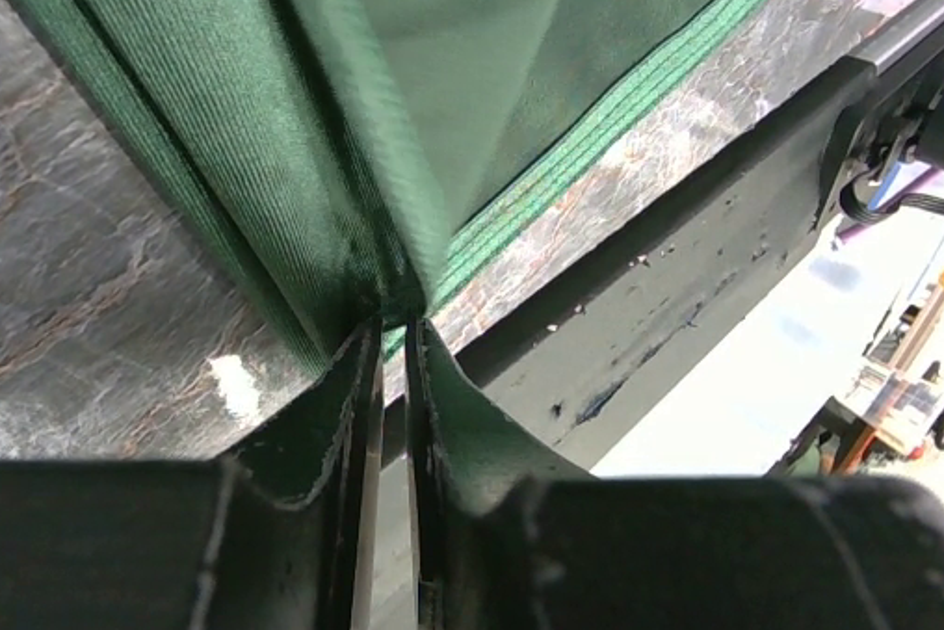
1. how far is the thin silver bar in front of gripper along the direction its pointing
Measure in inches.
8.7 inches
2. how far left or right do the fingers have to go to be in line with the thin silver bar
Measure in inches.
10.1 inches to the right
